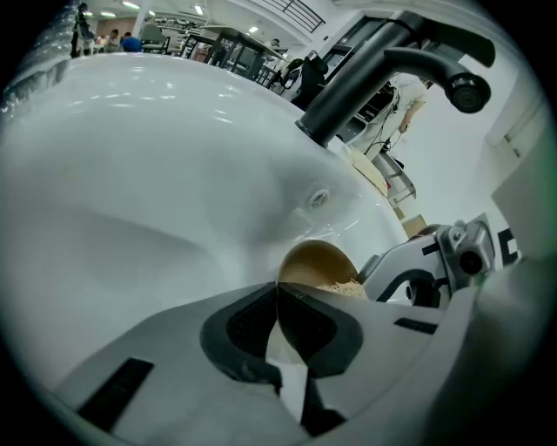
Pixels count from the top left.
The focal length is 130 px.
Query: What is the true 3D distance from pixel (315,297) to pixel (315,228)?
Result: 0.102 m or so.
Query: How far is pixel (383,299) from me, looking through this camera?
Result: Depth: 0.075 m.
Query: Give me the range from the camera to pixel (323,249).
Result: Around 0.142 m.
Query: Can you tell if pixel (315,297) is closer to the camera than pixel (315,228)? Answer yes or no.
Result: yes
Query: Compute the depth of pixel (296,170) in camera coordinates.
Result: I'd estimate 0.103 m.
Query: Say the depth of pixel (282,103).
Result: The camera is 0.116 m from pixel (282,103).
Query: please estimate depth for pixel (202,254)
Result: Looks like 0.098 m.
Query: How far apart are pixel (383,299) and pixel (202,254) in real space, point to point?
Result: Around 0.149 m, point to point.
